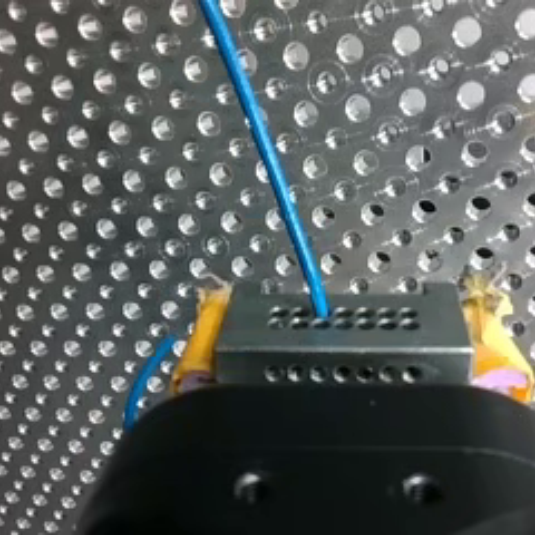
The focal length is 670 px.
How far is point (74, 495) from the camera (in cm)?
40.8
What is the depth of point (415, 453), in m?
0.08
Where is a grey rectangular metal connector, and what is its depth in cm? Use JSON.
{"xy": [391, 339], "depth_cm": 10.9}
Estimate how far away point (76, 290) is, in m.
0.34
